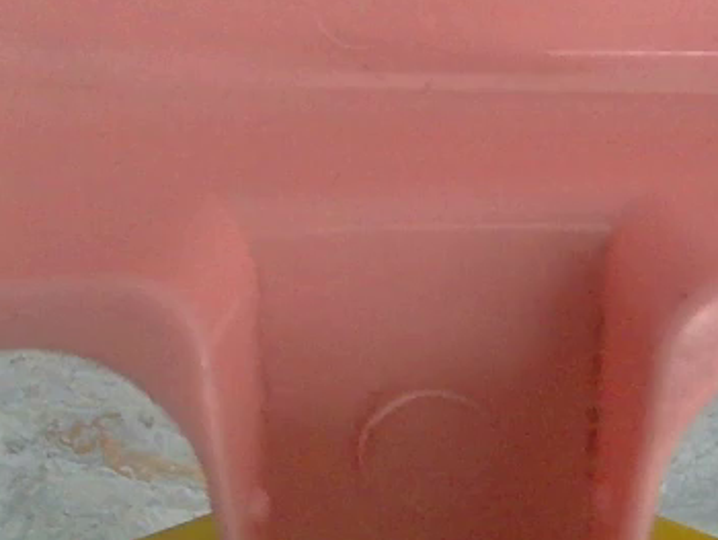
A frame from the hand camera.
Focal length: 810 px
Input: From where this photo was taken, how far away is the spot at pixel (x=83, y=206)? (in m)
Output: 0.053 m
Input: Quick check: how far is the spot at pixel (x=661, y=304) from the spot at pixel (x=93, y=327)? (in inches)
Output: 1.2 in
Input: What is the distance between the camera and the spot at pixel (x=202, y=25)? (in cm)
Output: 7.3 cm
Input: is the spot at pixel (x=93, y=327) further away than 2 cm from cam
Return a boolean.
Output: True
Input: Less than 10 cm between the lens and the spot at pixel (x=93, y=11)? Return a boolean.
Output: True
